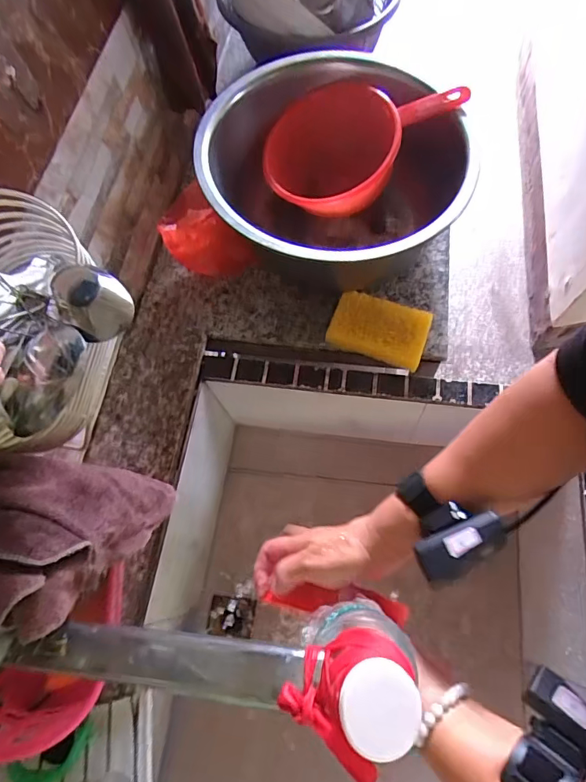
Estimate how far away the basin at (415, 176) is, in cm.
61.3
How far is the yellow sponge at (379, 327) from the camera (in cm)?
59.2
